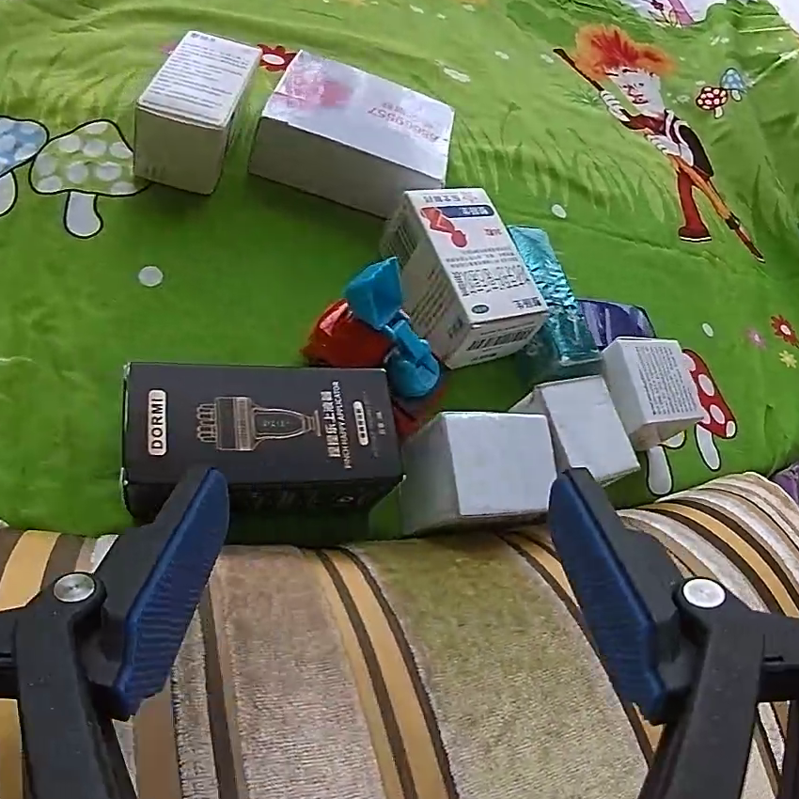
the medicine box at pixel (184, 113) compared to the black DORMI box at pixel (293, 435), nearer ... black DORMI box
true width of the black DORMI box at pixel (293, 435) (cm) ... 4.3
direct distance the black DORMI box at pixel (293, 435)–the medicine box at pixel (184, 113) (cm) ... 13.8
